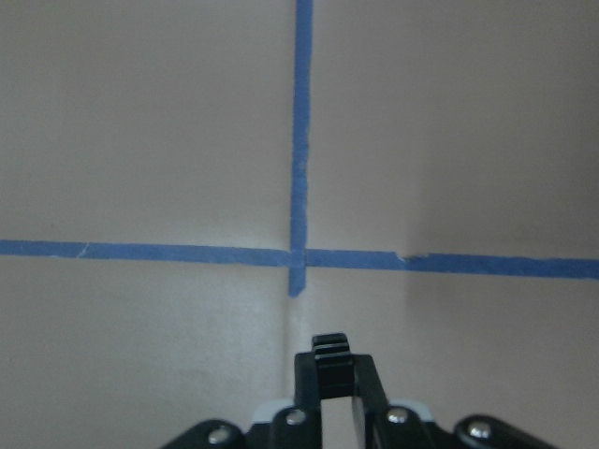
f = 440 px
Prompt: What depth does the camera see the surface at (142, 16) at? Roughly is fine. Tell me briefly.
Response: 0.27 meters or so.

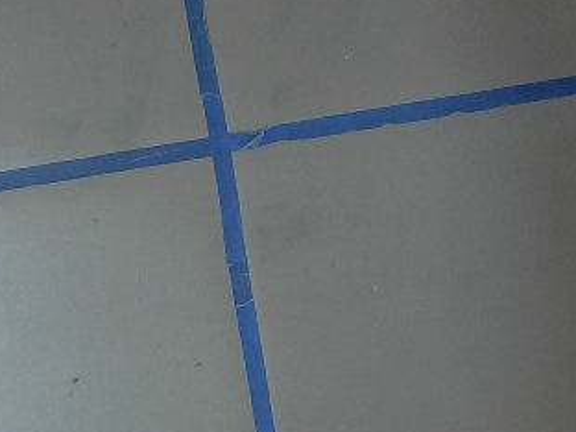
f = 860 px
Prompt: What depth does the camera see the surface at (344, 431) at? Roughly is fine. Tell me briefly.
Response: 0.47 meters or so.

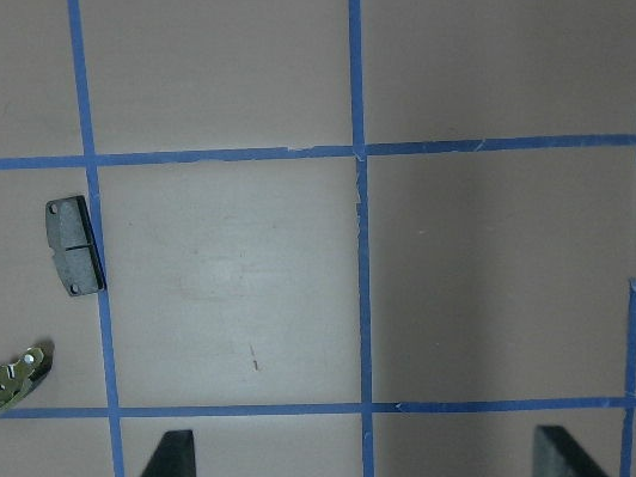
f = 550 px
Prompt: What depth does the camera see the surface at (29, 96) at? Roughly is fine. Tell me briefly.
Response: 0.49 meters or so.

